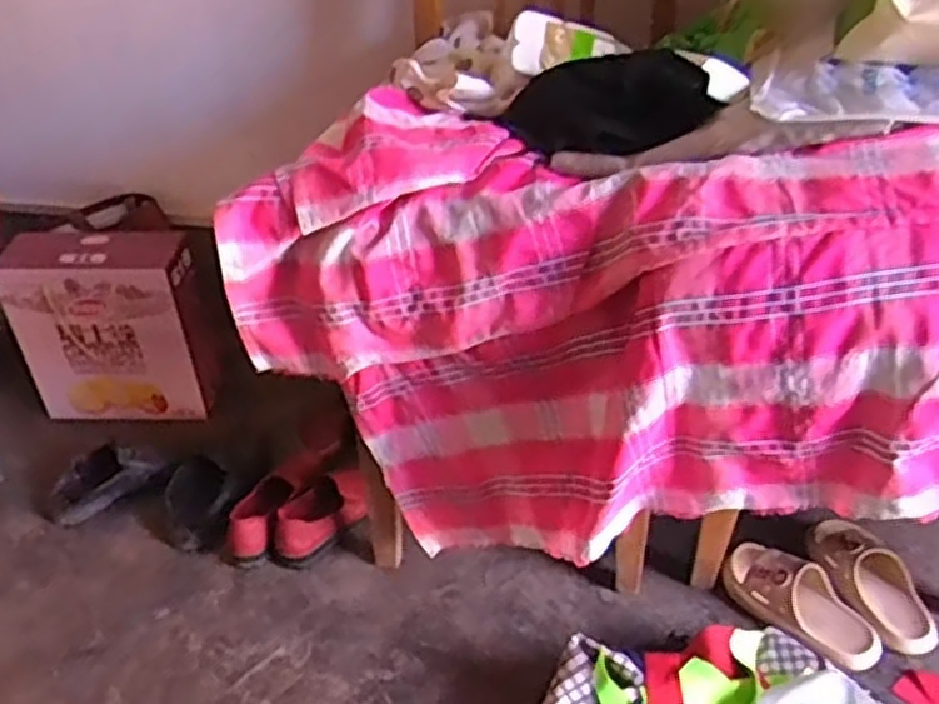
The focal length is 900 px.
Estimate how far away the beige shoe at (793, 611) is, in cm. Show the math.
Opposite edges: (725, 560), (883, 652)
Physical size parallel to the image plane ≈ 24.4 cm
Size in the image = √((883 - 725)² + (652 - 560)²) = 183 px
Depth = focal length · physical size / size in the image = 900 · 24.4 / 183 = 120.0 cm
